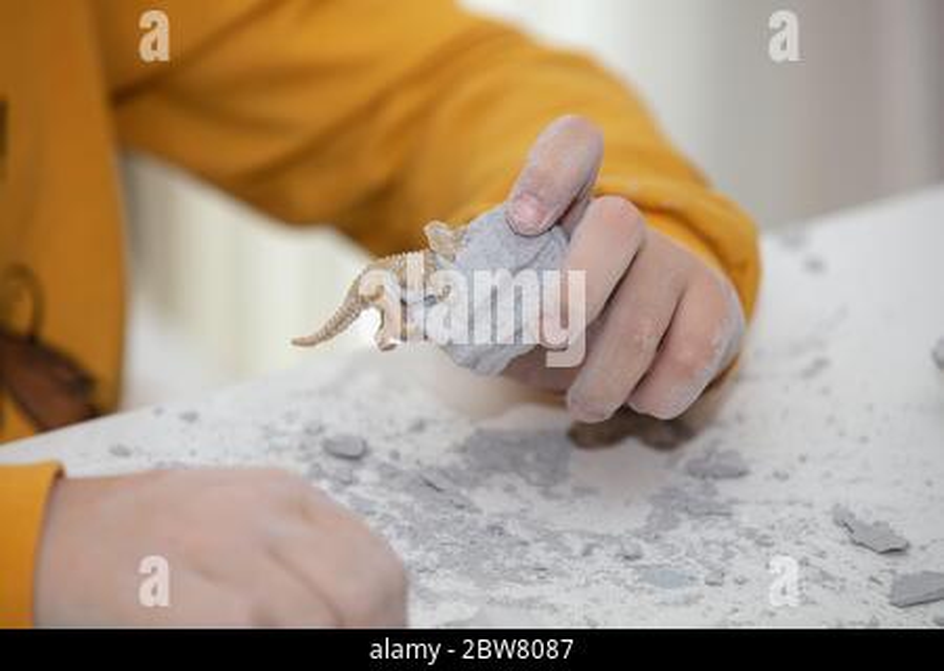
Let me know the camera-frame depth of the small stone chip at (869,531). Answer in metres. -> 0.409
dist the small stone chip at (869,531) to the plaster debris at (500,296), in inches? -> 3.8
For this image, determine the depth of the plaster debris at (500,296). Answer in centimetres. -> 39.8
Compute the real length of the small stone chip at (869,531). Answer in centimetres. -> 1.8
